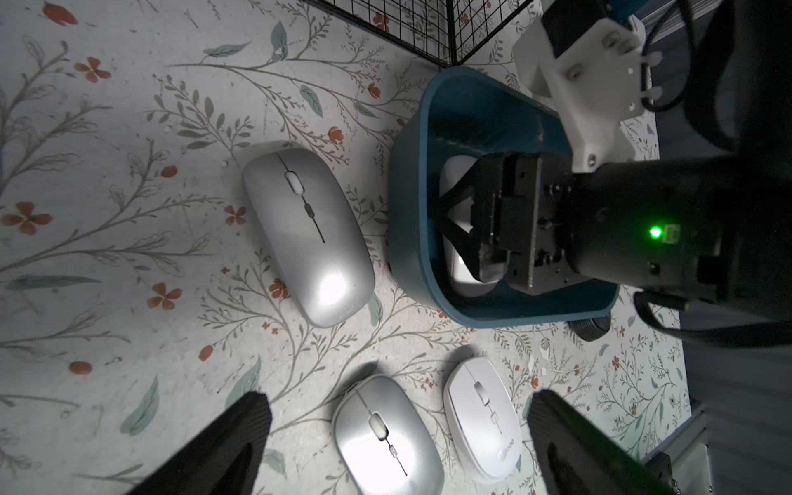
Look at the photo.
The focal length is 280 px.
Question: Across and up/down, how far is the silver mouse from where the TCP is pointing? Give it in cm.
Answer: 5.2 cm to the left, 1.9 cm up

Question: The silver mouse: still ahead of the fingertips after they advance 4 cm in the direction they face? Answer yes or no.
Answer: yes

